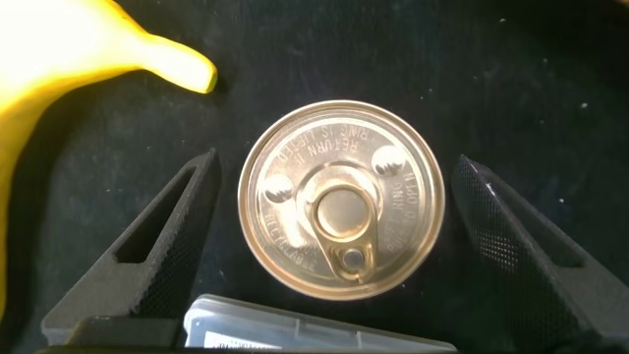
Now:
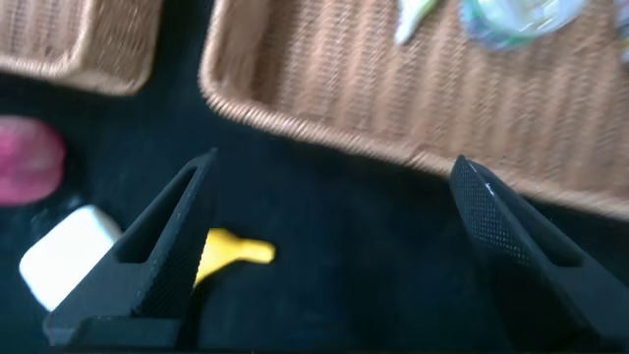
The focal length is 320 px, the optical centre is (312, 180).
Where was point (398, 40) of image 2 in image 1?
out of view
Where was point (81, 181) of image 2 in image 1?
out of view
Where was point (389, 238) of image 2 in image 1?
[446, 96]
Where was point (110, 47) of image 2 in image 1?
out of view
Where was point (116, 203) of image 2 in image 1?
out of view
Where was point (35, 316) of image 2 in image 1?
out of view
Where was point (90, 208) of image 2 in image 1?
out of view
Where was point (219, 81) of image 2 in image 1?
out of view
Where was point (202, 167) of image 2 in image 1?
on the gripper
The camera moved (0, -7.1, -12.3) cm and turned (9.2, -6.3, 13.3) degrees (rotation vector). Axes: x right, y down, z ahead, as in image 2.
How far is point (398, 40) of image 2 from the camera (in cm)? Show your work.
In image 1: out of view, so can't triangulate
Estimated depth ~ 23.4 cm
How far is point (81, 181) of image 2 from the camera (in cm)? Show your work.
In image 1: out of view, so can't triangulate
Estimated depth ~ 27.6 cm
